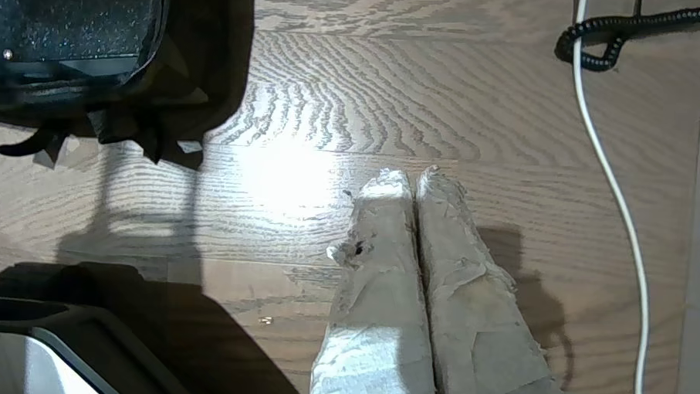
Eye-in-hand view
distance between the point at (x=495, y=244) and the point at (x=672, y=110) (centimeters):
25
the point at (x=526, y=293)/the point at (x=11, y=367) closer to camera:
point at (x=11, y=367)
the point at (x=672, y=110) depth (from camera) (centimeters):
55
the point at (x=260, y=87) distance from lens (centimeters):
58
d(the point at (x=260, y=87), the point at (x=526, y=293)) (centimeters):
39
